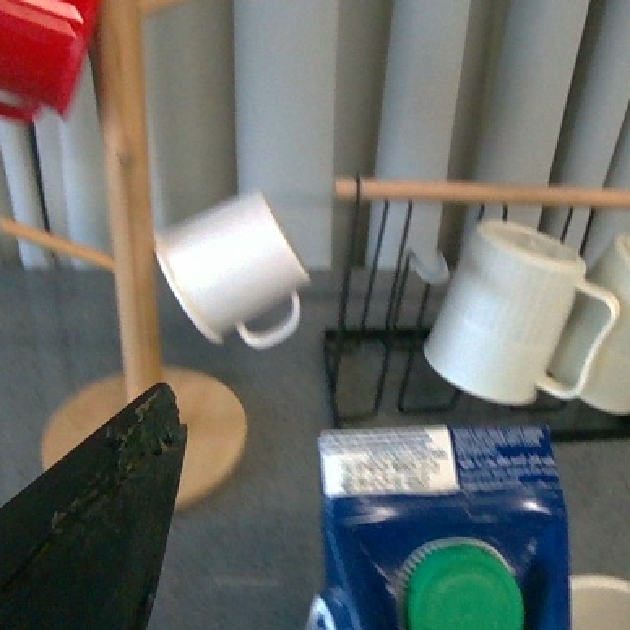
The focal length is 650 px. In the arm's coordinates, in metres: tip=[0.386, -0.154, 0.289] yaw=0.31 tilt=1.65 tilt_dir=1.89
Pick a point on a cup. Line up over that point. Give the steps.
Cup: at (231, 267)
Going straight down, the gripper lands: below the picture
Gap right in the picture ≈ -0.077 m
Gap up in the picture ≈ 0.243 m
Picture right, in the arm's axes = (cos(yaw), sin(yaw)) = (cos(0.31), sin(0.31)) = (0.952, 0.305)
Picture up, in the arm's axes = (-sin(yaw), cos(yaw)) = (-0.305, 0.952)
Move = gap right × picture right + gap up × picture up = -0.077 × (0.952, 0.305) + 0.243 × (-0.305, 0.952) = (-0.147, 0.208) m
New position = tip + move = (0.386, -0.154) + (-0.147, 0.208) = (0.239, 0.054) m
Distance to move = √((-0.147)² + 0.208²) = 0.255 m
Lined up already (within 0.02 m)? 0.255 ≥ 0.02, so no
